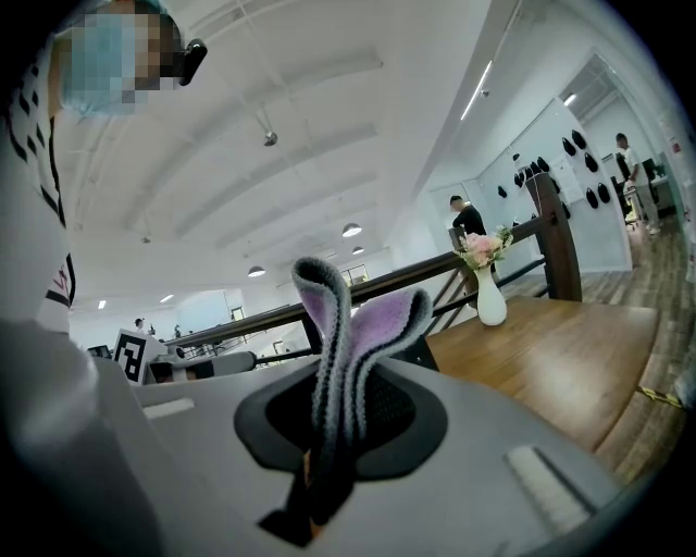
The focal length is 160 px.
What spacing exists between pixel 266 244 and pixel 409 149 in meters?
5.580

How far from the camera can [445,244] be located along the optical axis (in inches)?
122.81

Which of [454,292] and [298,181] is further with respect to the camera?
[298,181]

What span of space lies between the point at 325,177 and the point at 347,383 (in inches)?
193.52

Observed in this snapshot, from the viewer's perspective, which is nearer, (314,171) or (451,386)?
(451,386)

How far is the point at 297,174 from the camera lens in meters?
3.729

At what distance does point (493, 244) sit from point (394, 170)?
3672 mm

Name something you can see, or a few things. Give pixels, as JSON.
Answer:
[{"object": "cloth", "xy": [353, 325]}]

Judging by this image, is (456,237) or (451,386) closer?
(451,386)

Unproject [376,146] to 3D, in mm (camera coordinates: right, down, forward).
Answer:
(777, -3249, 3467)

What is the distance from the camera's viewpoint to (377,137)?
10.574 ft

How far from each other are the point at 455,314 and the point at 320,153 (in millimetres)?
4245

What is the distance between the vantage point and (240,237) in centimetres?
519.4

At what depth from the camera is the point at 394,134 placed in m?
2.497

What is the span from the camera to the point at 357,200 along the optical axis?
208.40 inches

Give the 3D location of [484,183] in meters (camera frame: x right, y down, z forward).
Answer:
(3.584, -2.406, 3.184)

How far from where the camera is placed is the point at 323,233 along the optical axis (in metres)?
6.194

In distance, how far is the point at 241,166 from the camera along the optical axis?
9.714 ft
